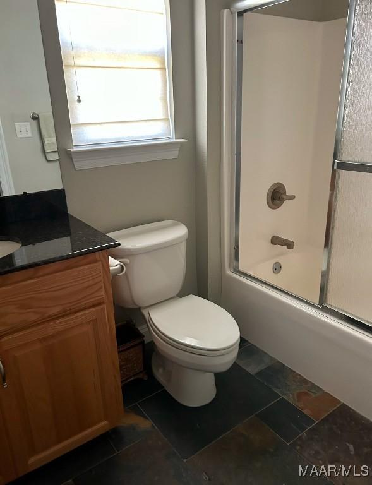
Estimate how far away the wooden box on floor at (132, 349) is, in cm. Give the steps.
Endpoints: (128, 320), (134, 379)
True size ~ 29.7 cm
Size in the image = sqrt((134 - 128)**2 + (379 - 320)**2) = 59 px
Focal length ~ 380 px
Distance = focal length * true size / size in the image = 380 * 29.7 / 59 = 191.3 cm
